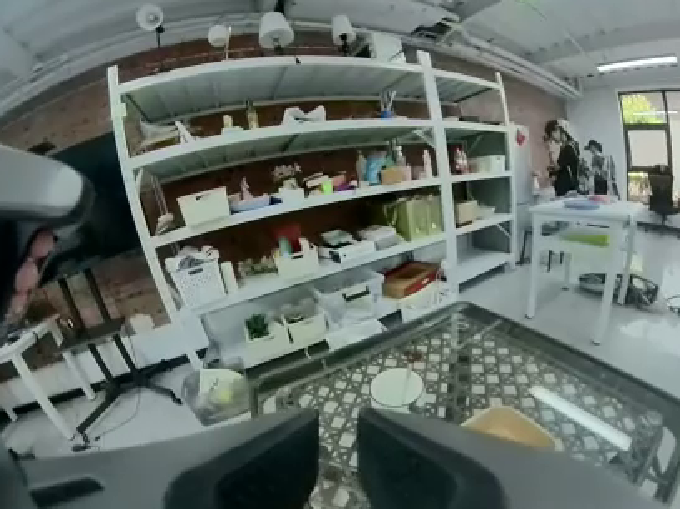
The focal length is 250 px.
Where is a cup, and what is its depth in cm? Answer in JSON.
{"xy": [396, 388], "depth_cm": 33.9}
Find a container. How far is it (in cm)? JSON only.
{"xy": [509, 428], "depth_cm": 28.3}
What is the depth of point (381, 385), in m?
0.342
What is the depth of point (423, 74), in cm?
146.3
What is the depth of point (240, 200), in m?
1.462
